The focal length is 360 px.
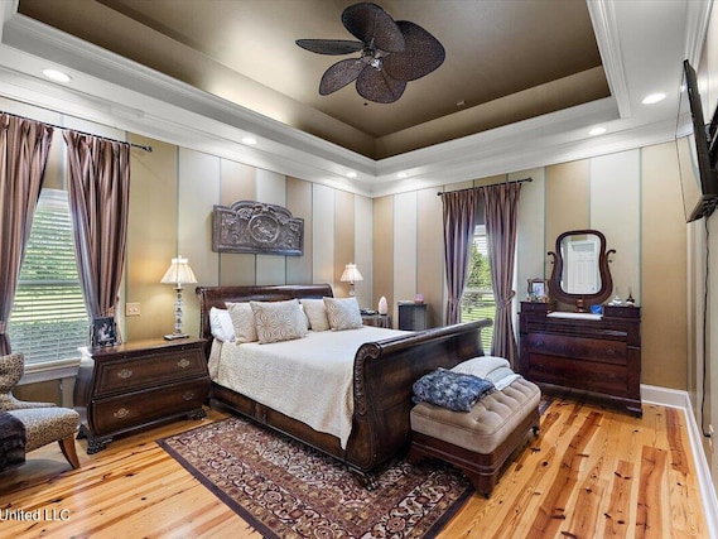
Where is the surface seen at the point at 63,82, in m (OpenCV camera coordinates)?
(-2.40, -1.52, 2.96)

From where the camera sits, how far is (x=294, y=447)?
287cm

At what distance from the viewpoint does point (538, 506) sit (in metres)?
2.12

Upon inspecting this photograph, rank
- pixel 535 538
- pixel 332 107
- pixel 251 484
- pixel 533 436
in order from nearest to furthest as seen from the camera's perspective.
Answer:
pixel 535 538 < pixel 251 484 < pixel 533 436 < pixel 332 107

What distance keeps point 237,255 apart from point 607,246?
4.26 metres

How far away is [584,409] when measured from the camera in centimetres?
363

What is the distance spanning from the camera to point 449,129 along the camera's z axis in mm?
5074

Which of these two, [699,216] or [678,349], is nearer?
[699,216]

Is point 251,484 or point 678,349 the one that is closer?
point 251,484

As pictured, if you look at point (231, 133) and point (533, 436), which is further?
point (231, 133)

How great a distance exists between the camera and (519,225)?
457cm

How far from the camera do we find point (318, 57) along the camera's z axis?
3.63 metres

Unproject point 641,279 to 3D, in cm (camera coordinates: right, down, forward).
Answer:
(301, 11, 380)

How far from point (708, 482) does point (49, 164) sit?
5289mm

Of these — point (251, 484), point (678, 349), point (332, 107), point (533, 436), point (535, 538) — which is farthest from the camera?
point (332, 107)

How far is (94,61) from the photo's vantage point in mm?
2912

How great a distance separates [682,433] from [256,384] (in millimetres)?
3649

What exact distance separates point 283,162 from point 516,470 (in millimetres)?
4186

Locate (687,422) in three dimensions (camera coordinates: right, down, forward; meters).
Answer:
(2.98, 1.38, 3.23)

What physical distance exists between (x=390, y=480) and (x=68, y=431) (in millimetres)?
2195

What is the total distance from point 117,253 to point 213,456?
2.03 m

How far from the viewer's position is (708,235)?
222 cm

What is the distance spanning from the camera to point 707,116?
2171mm
